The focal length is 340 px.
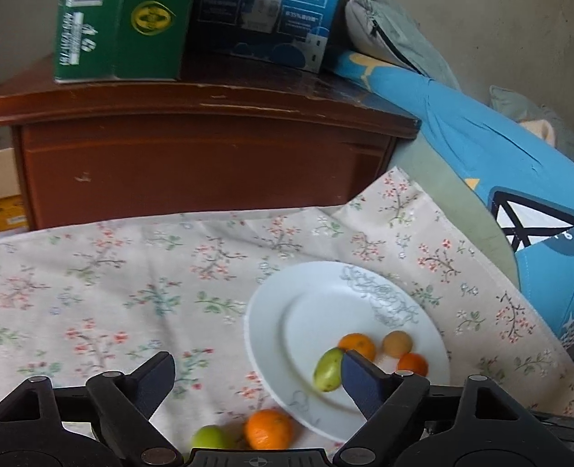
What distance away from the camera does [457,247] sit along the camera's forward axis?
0.359 metres

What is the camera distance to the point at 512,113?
2.729 ft

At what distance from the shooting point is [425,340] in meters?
0.319

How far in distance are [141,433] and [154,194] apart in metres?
0.319

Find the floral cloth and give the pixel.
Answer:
[76, 288]

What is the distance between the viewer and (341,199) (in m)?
0.467

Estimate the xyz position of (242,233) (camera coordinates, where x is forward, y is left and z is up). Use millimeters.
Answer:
(395, 52, 0)

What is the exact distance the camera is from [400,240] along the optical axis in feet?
1.428

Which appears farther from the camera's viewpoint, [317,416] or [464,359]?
[464,359]

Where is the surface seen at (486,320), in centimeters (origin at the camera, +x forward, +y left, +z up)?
(32.8, -22.7, -9.0)

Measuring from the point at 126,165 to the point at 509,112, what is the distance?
103.8 centimetres

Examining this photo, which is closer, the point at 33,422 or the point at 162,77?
the point at 33,422

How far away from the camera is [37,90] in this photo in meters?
0.213

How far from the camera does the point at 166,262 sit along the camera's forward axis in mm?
325

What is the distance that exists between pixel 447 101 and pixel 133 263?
1.356 feet

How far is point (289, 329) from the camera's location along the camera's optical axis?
297 millimetres

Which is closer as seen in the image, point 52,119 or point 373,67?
point 52,119

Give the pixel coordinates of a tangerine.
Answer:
(269,428)

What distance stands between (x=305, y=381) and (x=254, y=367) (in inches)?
1.77
